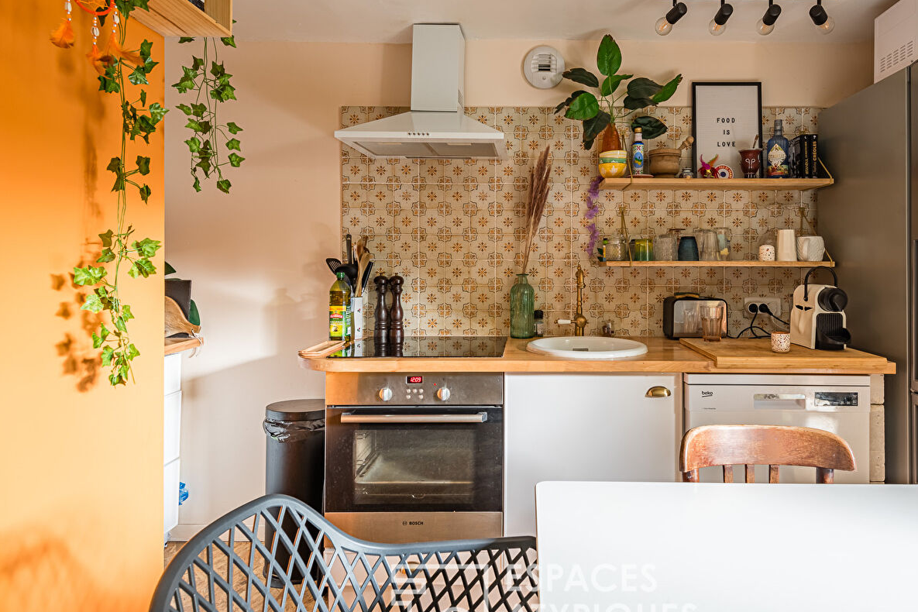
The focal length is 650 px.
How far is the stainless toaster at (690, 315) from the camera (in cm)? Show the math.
Edges: (662, 316), (728, 316)
True size ~ 31.0 cm
Apparent size = 728 - 662 = 66 px
Depth = focal length * true size / apparent size = 650 * 31.0 / 66 = 305.3 cm
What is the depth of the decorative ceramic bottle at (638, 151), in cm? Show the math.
Edges: (637, 126), (637, 176)
True size ~ 23.0 cm
Apparent size = 176 - 126 = 50 px
Depth = focal length * true size / apparent size = 650 * 23.0 / 50 = 299.0 cm
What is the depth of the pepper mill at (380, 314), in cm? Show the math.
Edges: (381, 275), (381, 353)
True size ~ 36.3 cm
Apparent size = 353 - 275 = 78 px
Depth = focal length * true size / apparent size = 650 * 36.3 / 78 = 302.5 cm
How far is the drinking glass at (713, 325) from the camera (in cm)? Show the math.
Edges: (711, 306), (711, 341)
True size ~ 15.5 cm
Apparent size = 341 - 306 = 35 px
Depth = focal length * true size / apparent size = 650 * 15.5 / 35 = 287.9 cm
